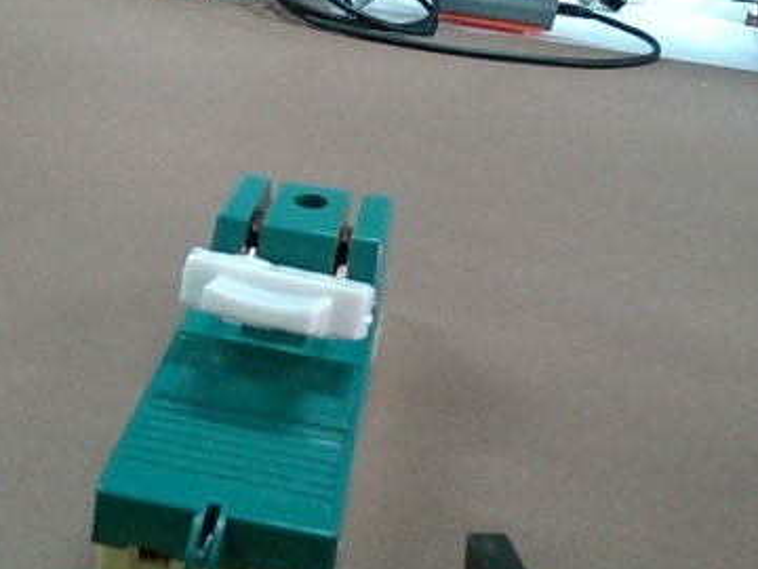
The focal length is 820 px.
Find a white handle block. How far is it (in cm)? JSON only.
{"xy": [236, 287], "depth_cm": 16.1}
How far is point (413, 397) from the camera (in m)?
0.219
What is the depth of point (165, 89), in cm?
42.2
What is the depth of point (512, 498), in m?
0.189
